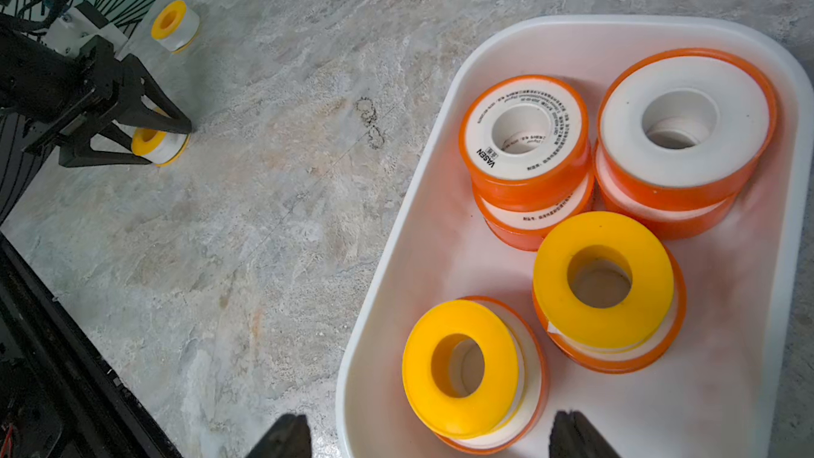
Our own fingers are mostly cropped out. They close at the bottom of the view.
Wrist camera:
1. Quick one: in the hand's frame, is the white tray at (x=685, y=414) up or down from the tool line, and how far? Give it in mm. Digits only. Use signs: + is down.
79
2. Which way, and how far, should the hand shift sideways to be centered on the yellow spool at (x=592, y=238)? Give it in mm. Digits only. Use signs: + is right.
77
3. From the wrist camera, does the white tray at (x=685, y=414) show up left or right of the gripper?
right
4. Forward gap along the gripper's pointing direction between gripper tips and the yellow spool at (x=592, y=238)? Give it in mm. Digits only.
100
